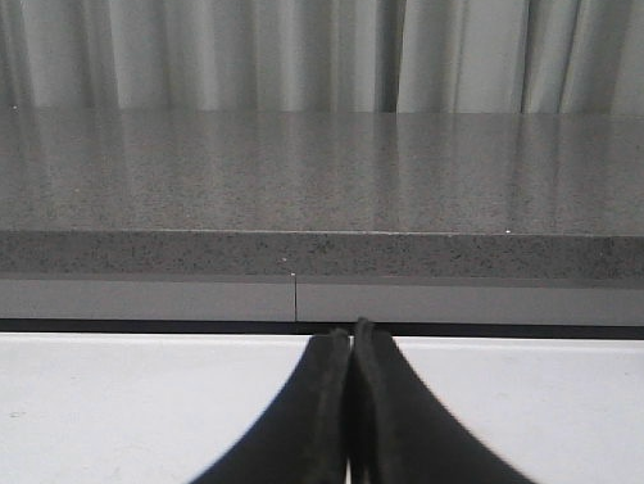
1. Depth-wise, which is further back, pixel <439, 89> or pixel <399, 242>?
pixel <439, 89>
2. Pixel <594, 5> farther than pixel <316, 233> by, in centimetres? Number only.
49
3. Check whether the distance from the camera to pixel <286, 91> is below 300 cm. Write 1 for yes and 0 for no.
1
